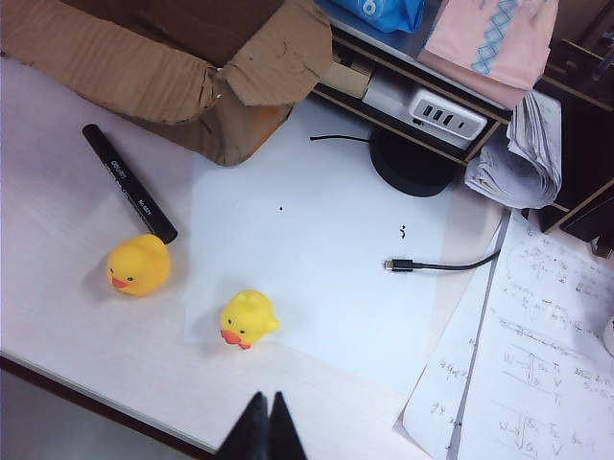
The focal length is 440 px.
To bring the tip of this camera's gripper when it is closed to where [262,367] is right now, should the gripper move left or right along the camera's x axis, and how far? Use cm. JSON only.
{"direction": "left", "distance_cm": 3.0}

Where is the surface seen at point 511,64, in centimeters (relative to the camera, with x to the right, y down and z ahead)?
(17.5, -14.4, 38.4)

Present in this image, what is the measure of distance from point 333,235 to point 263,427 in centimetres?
34.6

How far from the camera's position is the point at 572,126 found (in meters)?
0.53

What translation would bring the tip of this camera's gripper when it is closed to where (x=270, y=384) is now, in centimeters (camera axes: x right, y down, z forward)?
(-2.4, 8.2, 23.8)

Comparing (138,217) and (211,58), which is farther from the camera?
(211,58)

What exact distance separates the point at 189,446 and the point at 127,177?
0.741 feet

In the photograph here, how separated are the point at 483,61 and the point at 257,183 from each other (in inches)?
9.21

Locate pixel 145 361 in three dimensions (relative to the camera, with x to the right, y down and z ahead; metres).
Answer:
(-0.122, 0.097, 0.320)

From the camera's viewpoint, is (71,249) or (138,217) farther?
(138,217)

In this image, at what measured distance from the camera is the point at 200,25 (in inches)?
16.32

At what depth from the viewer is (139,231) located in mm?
374

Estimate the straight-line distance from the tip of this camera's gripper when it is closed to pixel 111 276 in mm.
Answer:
262

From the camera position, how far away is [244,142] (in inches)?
15.74

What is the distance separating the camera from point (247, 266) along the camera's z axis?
383 millimetres

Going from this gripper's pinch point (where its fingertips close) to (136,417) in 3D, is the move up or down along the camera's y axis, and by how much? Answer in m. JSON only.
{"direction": "down", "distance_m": 0.096}

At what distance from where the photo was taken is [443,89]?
1.382ft

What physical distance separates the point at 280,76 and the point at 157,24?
201 mm

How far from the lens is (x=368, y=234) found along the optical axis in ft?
1.44

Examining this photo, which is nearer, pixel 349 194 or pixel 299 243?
pixel 299 243

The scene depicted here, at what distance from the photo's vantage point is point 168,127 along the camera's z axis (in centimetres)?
42.0

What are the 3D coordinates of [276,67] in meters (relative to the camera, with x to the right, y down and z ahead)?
(-0.026, -0.118, 0.320)

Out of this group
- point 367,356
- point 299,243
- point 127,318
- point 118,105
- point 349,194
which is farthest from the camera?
point 349,194

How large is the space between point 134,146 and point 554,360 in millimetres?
449

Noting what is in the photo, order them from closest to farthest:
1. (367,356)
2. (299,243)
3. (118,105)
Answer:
(118,105) < (367,356) < (299,243)

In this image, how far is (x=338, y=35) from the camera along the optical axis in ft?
1.38

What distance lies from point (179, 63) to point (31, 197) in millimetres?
177
